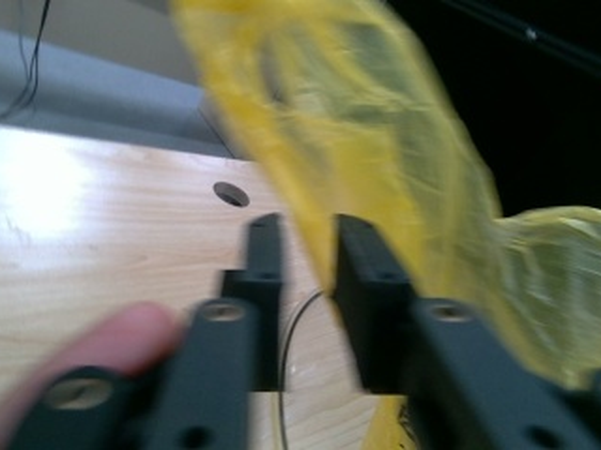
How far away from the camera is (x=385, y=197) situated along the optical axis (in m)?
0.175

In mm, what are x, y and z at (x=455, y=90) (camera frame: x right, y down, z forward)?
(467, -407, 1265)

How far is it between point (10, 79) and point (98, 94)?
46.0cm

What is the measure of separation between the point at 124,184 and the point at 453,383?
16.01 inches

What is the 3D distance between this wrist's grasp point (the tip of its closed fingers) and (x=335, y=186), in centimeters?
6.6

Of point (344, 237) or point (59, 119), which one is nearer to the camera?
point (344, 237)

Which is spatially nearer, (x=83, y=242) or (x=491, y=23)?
(x=83, y=242)

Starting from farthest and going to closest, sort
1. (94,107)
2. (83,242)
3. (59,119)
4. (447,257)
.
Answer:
(94,107) → (59,119) → (83,242) → (447,257)

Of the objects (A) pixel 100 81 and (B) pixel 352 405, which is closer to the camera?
(B) pixel 352 405

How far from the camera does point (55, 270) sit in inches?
11.29

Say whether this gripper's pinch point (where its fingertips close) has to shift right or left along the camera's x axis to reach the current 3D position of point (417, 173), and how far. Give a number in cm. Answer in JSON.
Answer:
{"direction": "right", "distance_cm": 4.8}

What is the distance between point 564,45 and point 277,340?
1303 millimetres

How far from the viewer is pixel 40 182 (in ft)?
1.135

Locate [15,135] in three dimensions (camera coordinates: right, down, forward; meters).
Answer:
(-0.279, -0.088, 0.378)

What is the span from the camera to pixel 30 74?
136.1 centimetres

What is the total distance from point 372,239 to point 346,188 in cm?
6.7

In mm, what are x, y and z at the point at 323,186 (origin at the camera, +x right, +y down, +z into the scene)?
(10, -16, 174)

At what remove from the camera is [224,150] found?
2.084 meters

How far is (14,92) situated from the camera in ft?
4.662

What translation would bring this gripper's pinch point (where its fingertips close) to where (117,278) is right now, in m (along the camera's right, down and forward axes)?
(-0.146, 0.035, 0.198)

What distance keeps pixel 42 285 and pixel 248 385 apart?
0.279 metres

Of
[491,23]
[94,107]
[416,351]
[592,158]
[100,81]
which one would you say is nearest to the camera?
[416,351]

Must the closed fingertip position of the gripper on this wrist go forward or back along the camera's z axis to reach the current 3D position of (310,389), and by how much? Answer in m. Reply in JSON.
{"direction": "forward", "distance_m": 0.216}

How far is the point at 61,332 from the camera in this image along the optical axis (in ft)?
0.836

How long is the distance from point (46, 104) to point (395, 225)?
180.7 cm

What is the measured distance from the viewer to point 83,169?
0.392 m

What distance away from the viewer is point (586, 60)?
1053 mm
